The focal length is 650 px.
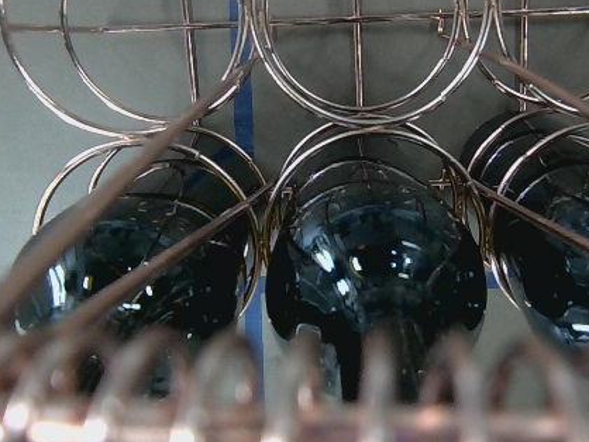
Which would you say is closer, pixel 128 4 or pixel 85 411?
pixel 85 411

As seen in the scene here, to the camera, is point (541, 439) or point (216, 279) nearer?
point (541, 439)

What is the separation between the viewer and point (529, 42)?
0.33 meters

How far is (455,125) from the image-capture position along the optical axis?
342 millimetres

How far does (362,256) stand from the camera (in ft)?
0.61

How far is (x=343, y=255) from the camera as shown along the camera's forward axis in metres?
0.19

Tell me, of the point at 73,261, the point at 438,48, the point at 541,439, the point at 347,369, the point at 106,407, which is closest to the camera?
the point at 541,439

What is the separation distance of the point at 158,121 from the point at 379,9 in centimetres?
12.9

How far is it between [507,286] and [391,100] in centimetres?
13.4

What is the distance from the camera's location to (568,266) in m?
0.20

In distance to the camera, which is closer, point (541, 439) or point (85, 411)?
point (541, 439)

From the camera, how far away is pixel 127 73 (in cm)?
34.9

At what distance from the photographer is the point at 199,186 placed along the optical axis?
0.758ft

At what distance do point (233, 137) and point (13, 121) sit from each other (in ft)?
0.38

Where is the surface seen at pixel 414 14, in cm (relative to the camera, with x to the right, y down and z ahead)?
(6.2, -10.7, 32.9)

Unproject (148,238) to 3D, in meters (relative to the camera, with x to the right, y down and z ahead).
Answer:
(-0.043, 0.005, 0.198)

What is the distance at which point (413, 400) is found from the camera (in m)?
0.14

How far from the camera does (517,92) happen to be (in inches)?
13.01

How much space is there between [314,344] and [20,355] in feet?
0.26

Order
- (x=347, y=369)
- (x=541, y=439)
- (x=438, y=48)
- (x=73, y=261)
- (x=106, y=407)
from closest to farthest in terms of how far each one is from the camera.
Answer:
(x=541, y=439) → (x=106, y=407) → (x=347, y=369) → (x=73, y=261) → (x=438, y=48)

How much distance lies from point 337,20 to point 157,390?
0.728ft

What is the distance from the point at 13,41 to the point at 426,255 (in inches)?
10.45

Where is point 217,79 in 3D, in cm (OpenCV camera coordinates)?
(-4.0, -7.5, 34.7)
